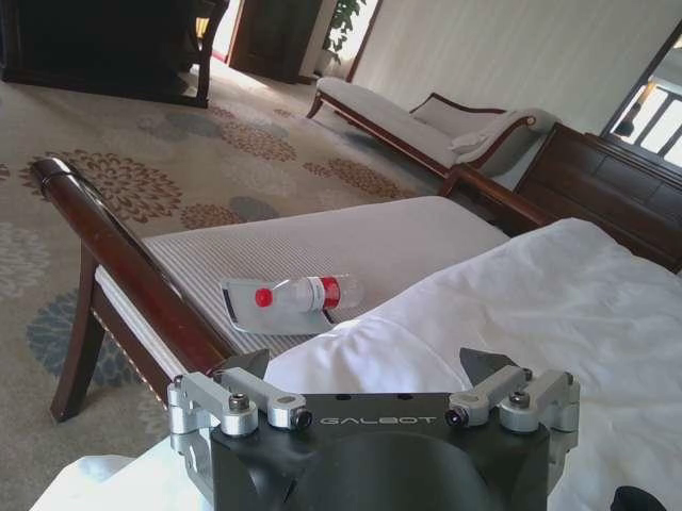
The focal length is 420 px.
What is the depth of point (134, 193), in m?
1.73
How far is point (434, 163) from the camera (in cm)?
317.7
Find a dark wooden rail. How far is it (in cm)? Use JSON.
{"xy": [118, 254], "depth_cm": 51.0}
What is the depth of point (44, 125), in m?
1.90
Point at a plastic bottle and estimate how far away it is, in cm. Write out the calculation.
Position in the image: (298, 295)
Edges: (307, 277), (309, 309)
Apparent size = sqrt((309 - 307)**2 + (309 - 277)**2) = 32 px
Real size ~ 5.9 cm
Depth = focal length * real size / apparent size = 420 * 5.9 / 32 = 77.4 cm
